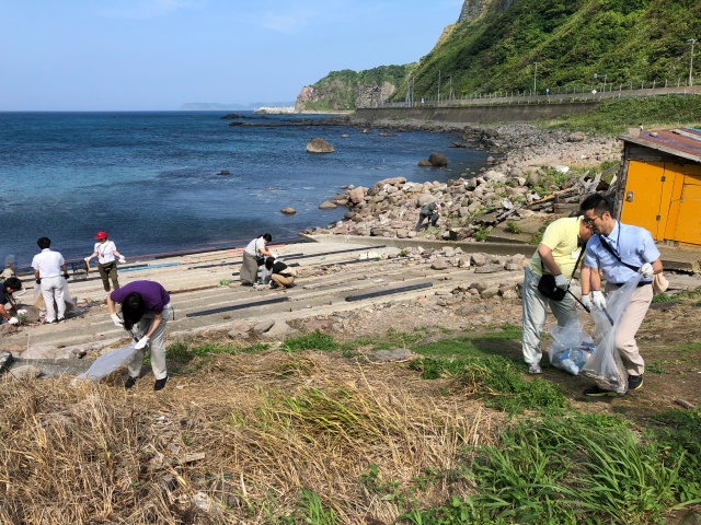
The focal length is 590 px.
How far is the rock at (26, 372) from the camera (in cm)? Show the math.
Endpoints: (8, 371), (40, 371)
Real size ≈ 36.7 cm
Size in pixels = 40 - 8 = 32 px
Distance = focal length · real size / size in pixels = 590 · 36.7 / 32 = 676.7 cm
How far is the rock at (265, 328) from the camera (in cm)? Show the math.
Endpoints: (253, 331), (275, 321)
Real size ≈ 35.1 cm
Size in pixels = √((275 - 253)² + (331 - 321)²) = 24 px
Distance = focal length · real size / size in pixels = 590 · 35.1 / 24 = 862.9 cm
